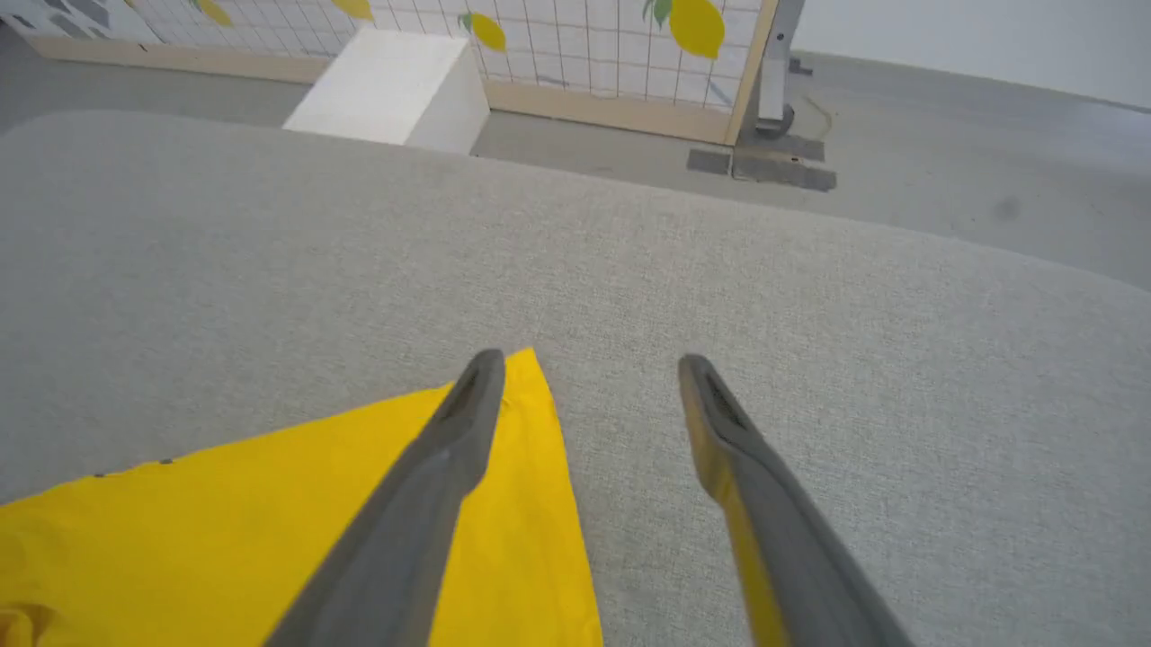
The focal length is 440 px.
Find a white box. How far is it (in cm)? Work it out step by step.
Position in the image: (395, 85)
Edges: (320, 76), (486, 99)
Span in pixels = √((486 - 320)² + (99 - 76)²) = 168 px
Actual span ≈ 28.6 cm
Depth = focal length × actual span / span in pixels = 440 × 28.6 / 168 = 74.9 cm
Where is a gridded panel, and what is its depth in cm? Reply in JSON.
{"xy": [584, 46], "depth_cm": 71.3}
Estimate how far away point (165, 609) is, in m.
0.196
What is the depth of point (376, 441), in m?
0.226
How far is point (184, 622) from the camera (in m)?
0.193
